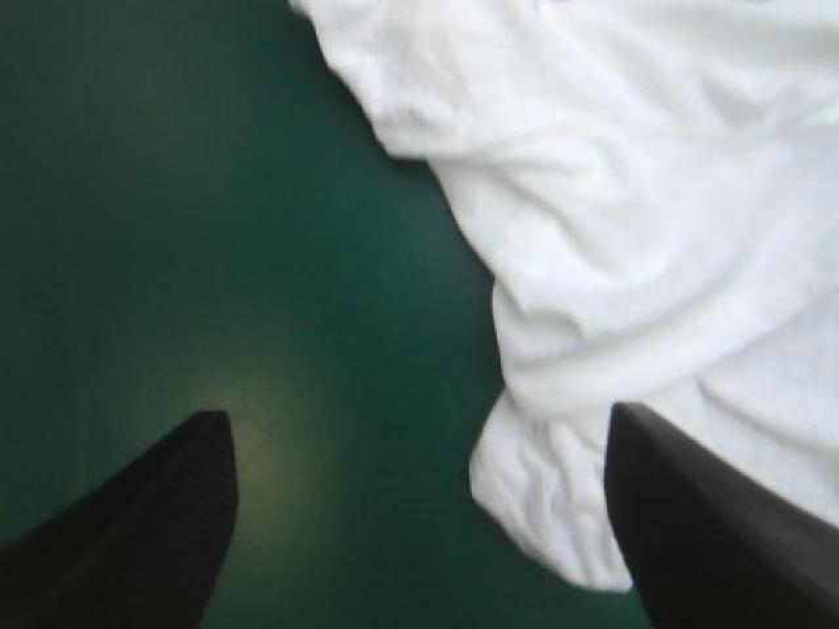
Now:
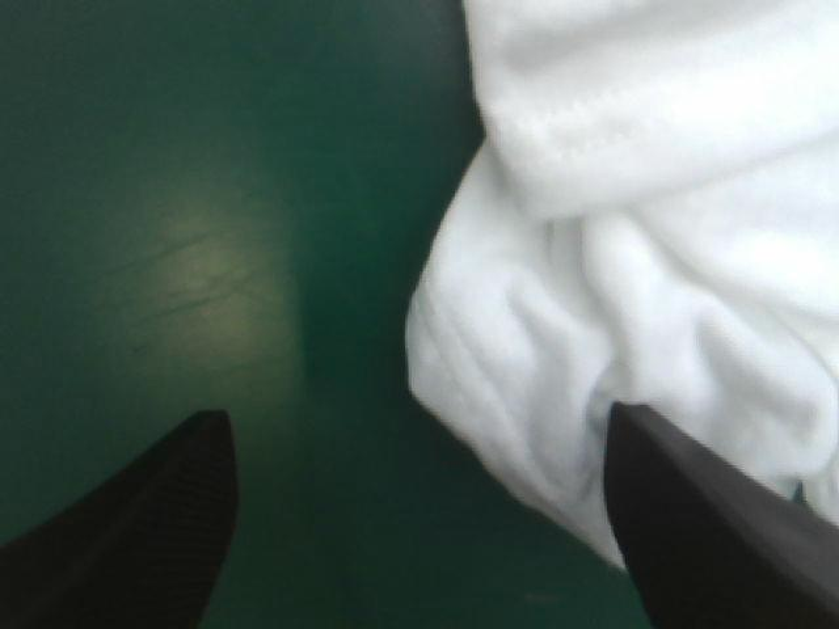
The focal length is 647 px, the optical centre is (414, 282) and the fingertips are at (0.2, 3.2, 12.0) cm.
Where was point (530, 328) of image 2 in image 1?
[526, 466]
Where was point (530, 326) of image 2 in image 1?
[526, 465]
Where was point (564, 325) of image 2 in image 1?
[540, 465]
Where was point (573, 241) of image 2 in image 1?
[544, 430]
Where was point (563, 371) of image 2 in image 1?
[540, 485]
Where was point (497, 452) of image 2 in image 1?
[513, 523]
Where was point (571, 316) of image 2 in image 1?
[543, 461]
